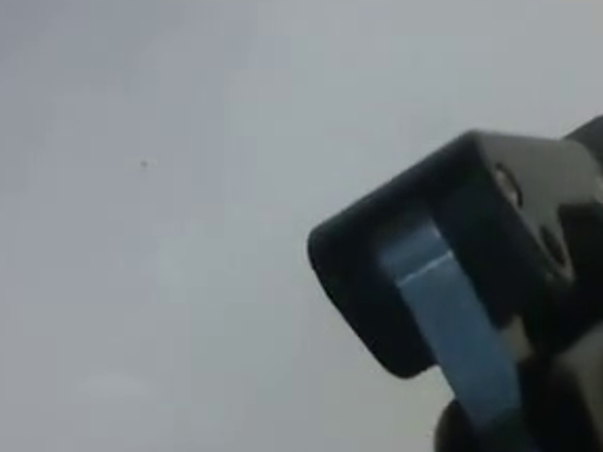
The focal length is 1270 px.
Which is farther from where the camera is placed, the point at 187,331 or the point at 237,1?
the point at 187,331

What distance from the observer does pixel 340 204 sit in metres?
0.437

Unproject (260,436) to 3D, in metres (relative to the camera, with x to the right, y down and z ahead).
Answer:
(-0.017, 0.087, 0.525)

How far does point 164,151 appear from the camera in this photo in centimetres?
40.4

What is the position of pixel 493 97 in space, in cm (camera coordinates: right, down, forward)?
(6.2, -4.2, 41.6)

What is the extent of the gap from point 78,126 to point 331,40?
0.079 meters

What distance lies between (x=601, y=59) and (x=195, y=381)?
194 mm

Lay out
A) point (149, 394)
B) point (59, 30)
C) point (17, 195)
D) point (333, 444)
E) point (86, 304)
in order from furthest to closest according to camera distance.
point (333, 444) > point (149, 394) > point (86, 304) > point (17, 195) > point (59, 30)

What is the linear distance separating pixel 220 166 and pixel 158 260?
0.150 ft

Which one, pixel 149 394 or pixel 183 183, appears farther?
pixel 149 394

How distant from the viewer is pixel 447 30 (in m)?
0.393

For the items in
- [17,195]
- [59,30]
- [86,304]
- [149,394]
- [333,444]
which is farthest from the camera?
[333,444]

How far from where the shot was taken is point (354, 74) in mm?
398

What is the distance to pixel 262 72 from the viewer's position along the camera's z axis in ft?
1.282

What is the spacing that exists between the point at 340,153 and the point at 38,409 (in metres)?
0.156

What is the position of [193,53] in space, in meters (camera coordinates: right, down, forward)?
(-0.031, -0.049, 0.381)

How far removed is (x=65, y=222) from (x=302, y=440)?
0.540 feet

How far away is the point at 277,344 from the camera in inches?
19.05

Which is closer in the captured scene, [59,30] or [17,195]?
[59,30]

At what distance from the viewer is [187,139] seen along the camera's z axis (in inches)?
15.87

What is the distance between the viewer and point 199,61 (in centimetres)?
38.3

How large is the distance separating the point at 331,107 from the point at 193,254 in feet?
0.241

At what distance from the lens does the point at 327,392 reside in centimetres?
51.2
